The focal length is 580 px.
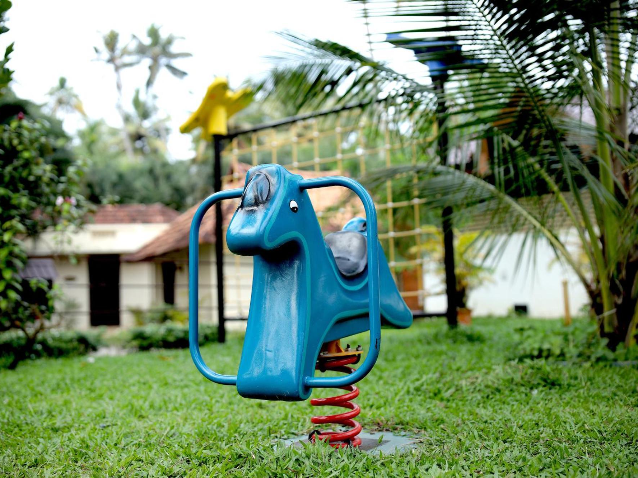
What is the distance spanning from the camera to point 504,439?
2.59m

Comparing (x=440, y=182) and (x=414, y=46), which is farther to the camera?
(x=440, y=182)

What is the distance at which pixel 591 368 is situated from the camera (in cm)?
395

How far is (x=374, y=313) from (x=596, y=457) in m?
1.03

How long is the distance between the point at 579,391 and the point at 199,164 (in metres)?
20.0

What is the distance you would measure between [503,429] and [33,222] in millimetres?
6006

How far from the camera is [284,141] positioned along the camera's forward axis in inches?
300

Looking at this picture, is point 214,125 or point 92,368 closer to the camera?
point 92,368

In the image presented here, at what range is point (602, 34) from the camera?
4038 mm

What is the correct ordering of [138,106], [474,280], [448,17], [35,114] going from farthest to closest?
[138,106], [35,114], [474,280], [448,17]

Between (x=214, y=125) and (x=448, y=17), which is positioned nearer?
(x=448, y=17)

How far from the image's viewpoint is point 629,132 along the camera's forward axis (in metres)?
5.41

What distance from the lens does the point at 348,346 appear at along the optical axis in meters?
2.59

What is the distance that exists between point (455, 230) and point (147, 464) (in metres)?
9.81

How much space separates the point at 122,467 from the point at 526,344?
332 cm

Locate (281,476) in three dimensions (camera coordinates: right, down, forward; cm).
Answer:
(-14, 88, 214)

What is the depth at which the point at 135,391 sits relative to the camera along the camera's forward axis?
4256 millimetres

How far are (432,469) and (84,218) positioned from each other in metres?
6.51

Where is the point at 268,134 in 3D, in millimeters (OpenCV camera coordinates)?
(-1813, -3779, 20860)

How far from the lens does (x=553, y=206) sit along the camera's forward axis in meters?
4.67

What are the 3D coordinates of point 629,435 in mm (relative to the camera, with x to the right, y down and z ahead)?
(1316, 833, 2484)

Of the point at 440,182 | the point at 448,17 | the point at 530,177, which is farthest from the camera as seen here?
the point at 440,182

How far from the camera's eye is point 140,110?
25.8 metres
